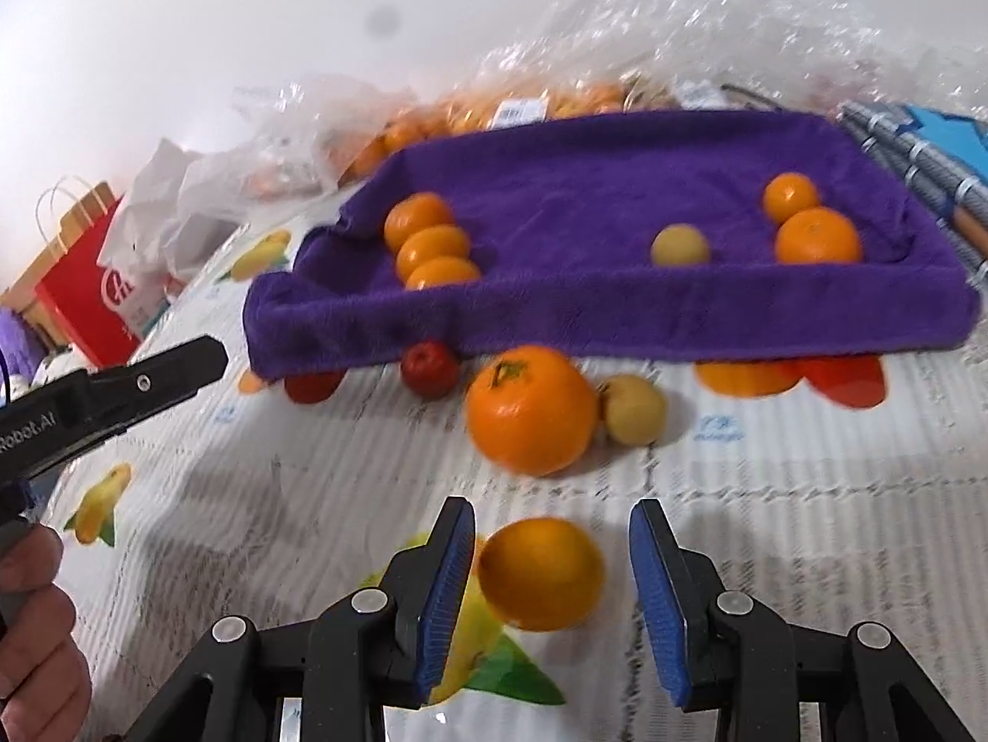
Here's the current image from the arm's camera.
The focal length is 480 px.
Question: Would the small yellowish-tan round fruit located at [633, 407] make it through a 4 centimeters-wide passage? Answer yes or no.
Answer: yes

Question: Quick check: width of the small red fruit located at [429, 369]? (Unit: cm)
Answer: 2.5 centimeters

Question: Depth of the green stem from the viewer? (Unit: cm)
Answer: 14.8 centimeters

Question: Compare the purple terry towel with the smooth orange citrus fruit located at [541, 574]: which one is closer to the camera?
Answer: the smooth orange citrus fruit

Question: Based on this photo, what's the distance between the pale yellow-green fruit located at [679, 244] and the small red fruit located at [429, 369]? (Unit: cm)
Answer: 11.9 centimeters

